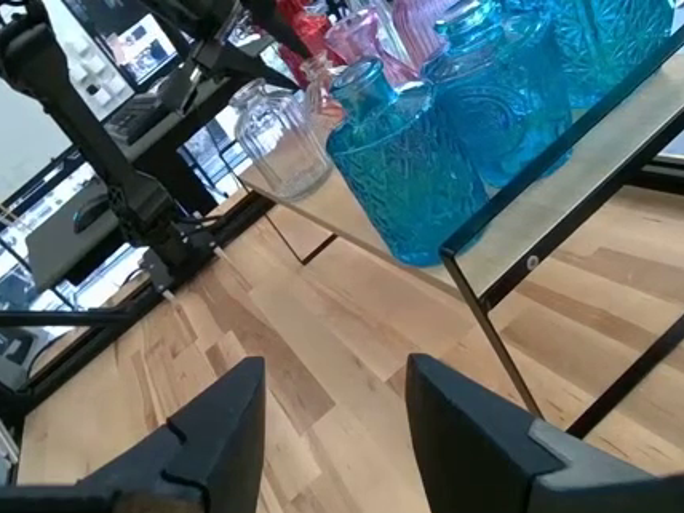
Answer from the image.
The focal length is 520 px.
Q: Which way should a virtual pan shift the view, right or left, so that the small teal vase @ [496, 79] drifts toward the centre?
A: right
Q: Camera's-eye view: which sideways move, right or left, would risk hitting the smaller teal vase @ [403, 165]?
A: right
